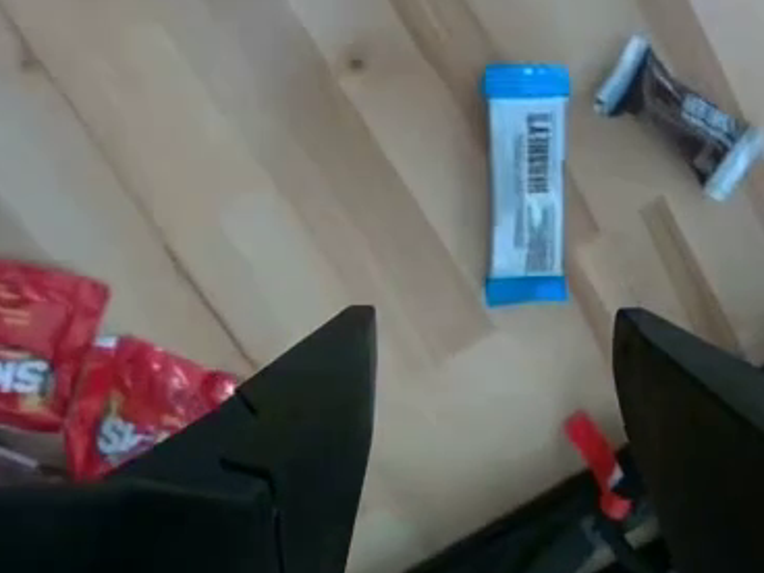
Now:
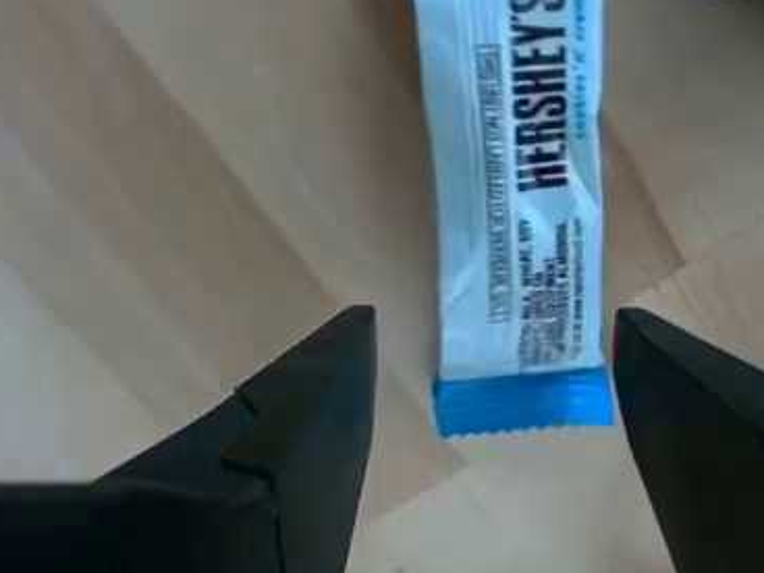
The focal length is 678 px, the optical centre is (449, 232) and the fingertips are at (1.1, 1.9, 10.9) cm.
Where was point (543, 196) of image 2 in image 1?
[538, 196]
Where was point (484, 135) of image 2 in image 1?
[515, 170]
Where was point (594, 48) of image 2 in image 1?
[560, 136]
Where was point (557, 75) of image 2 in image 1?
[545, 147]
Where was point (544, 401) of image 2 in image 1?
[537, 290]
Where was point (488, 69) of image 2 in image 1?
[518, 143]
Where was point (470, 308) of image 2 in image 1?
[505, 242]
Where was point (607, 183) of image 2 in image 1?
[565, 191]
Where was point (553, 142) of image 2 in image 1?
[542, 173]
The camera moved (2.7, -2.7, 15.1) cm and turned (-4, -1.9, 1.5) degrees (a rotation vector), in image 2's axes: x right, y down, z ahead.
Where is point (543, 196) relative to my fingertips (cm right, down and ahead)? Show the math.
Match in image 1: (538, 196)
Lens distortion: too large to triangulate
Estimated depth ≈ 10.6 cm
Right of the camera = (x - centre x) * depth / focal length = (543 - 449) * 10.6 / 678 = 1.5 cm
Down from the camera = (y - centre y) * depth / focal length = (196 - 232) * 10.6 / 678 = -0.6 cm
From the fingertips = (right, down, depth) - fingertips = (1.5, -0.6, 10.6) - (1.1, 1.9, 10.9) = (0.4, -2.5, -0.3) cm
Between the fingers? no
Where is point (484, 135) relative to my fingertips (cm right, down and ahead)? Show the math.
Match in image 1: (515, 170)
Lens distortion: small
Corrected for the turn = (515, 170) rotated by (4, 1.9, -1.5) degrees = (536, 120)
Parallax in x = 536 - 484 = 52 px
Pixels from centre = 536 - 449 = 87 px
Depth = (focal length * move right - pixels from centre * move ahead) / parallax = (678 * 2.7 - 87 * 15.1) / 52 = (1830.6 - 1313.7) / 52 = 516.9 / 52 = 9.9 cm
Right of the camera = (x - centre x) * depth / focal length = (484 - 449) * 9.9 / 678 = 0.5 cm
Down from the camera = (y - centre y) * depth / focal length = (135 - 232) * 9.9 / 678 = -1.4 cm
From the fingertips = (right, down, depth) - fingertips = (0.5, -1.4, 9.9) - (1.1, 1.9, 10.9) = (-0.6, -3.3, -1.0) cm
Between the fingers? no
